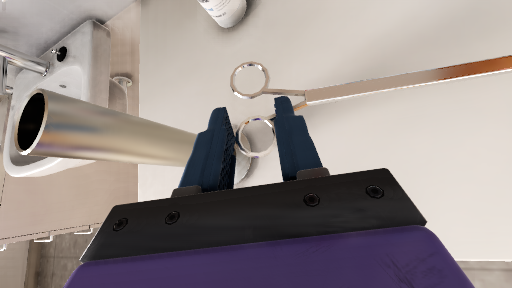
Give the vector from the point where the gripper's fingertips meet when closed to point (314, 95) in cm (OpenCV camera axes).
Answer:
(4.6, -1.8, 0.3)

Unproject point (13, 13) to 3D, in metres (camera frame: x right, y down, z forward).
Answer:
(-0.637, -0.343, 0.543)

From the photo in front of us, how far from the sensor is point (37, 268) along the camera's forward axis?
2216 millimetres

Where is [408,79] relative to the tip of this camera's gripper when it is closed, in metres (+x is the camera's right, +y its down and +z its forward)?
(0.111, -0.028, -0.004)

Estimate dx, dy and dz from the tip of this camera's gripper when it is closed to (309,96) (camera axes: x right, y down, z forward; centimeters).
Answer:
(4.2, -1.7, 0.3)

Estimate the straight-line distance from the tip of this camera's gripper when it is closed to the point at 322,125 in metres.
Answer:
0.165

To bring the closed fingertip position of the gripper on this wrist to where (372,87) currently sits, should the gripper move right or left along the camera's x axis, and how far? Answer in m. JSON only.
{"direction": "right", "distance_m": 0.087}

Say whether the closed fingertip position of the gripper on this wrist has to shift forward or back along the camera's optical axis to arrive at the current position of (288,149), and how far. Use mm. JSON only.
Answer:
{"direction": "back", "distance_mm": 56}

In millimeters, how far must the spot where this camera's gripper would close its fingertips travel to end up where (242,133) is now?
183

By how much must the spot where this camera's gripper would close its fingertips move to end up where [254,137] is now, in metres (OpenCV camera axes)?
(-0.001, 0.008, 0.178)

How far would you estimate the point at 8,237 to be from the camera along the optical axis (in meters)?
0.786

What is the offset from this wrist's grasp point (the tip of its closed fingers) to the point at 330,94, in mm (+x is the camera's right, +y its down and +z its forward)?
(57, -18, 1)

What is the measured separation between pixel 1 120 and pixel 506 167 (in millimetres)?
1461

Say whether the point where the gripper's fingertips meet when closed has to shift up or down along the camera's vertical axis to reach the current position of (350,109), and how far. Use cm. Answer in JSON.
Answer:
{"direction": "up", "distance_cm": 2.7}

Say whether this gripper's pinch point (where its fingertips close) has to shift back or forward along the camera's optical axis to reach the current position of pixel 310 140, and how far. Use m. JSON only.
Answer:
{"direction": "back", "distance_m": 0.055}

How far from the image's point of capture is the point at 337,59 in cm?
29.3

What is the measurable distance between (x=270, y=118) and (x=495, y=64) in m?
0.159

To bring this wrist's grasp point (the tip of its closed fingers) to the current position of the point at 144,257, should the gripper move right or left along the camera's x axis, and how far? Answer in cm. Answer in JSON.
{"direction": "left", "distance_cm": 2.8}

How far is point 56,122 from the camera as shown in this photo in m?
0.133
